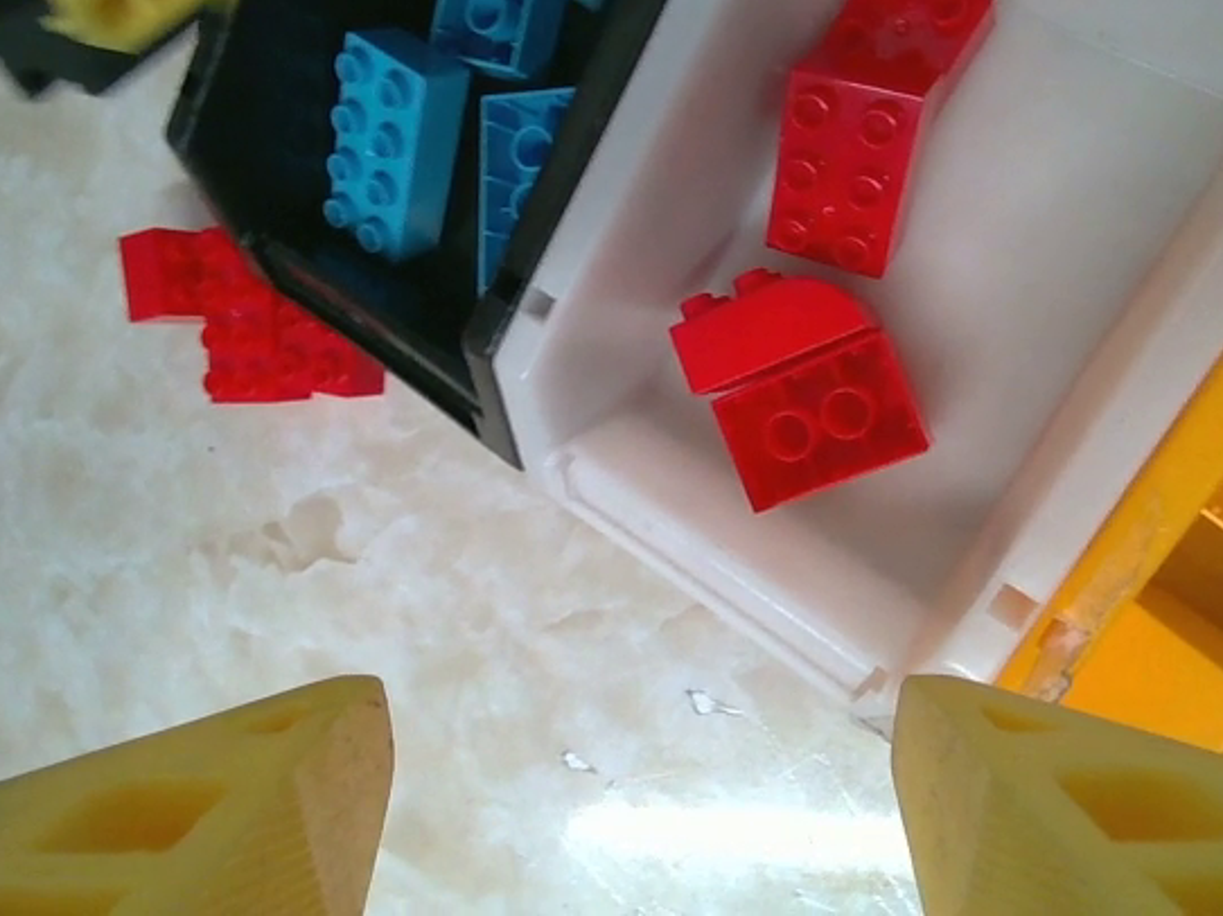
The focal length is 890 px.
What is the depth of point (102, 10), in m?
0.19
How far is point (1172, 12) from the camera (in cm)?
18.2
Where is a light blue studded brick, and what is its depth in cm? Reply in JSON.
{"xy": [497, 19], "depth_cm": 25.9}
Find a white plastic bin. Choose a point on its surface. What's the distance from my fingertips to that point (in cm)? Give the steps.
Where the fingertips would meet: at (642, 719), depth ~ 9.3 cm
White plastic bin: at (1145, 138), depth ~ 21.4 cm
Ahead = object depth - fingertip depth = 21.4 - 9.3 = 12.1 cm
Right of the fingertips ~ 12.3 cm
Down from the fingertips ~ -9.5 cm
Straight-line distance = sqrt(ahead**2 + right**2 + down**2) = sqrt(12.1**2 + 12.3**2 + (-9.5)**2) = 19.7 cm
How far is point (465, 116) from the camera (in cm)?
28.2
